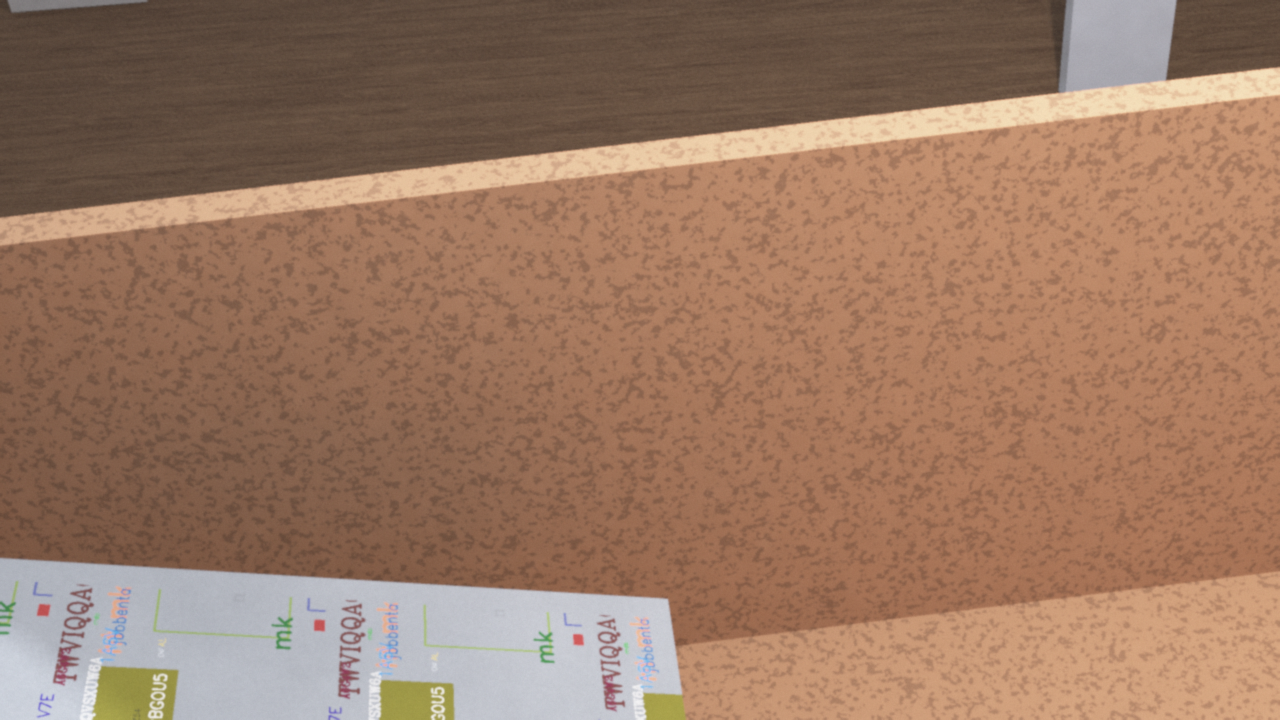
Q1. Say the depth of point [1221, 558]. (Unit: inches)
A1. about 20 inches

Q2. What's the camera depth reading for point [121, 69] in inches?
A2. about 106 inches

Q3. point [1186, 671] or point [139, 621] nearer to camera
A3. point [139, 621]

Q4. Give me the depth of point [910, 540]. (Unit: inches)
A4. about 19 inches

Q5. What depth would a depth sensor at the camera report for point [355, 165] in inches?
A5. about 95 inches

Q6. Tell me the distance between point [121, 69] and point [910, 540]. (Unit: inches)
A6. about 95 inches

